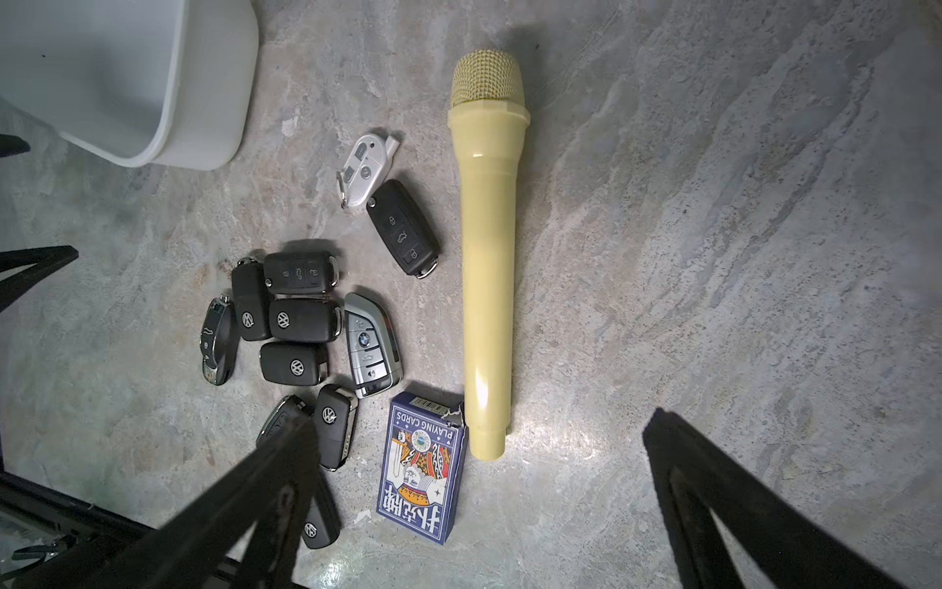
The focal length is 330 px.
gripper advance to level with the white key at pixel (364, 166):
21 centimetres
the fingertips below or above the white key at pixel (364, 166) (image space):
below
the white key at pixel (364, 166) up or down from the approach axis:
up
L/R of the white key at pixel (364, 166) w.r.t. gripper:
left
